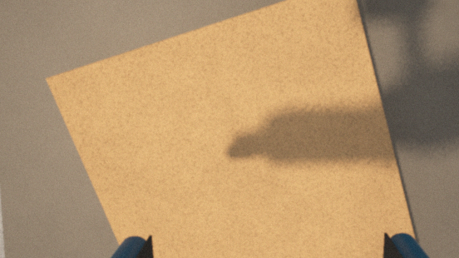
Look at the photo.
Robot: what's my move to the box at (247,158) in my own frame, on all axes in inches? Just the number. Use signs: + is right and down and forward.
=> -0.6, -0.1, 4.4
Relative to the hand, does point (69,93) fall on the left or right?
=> left
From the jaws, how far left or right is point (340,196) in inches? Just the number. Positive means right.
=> 2.3
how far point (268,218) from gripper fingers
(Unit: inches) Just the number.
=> 4.9
